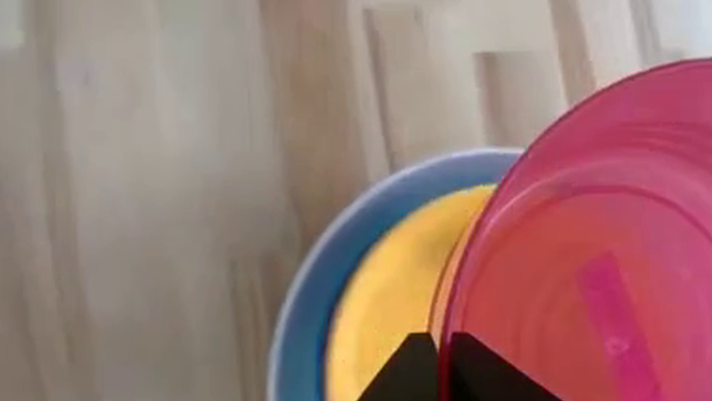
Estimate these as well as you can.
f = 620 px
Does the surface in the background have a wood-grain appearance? Yes, the surface has a wood-grain appearance.
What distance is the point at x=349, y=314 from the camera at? 0.193 m
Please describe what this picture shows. The picture shows a translucent pink container held in front of a blue round dish with a yellow round area inside it, on a light wood-grain surface, with dark gripper tips visible at the bottom edge.
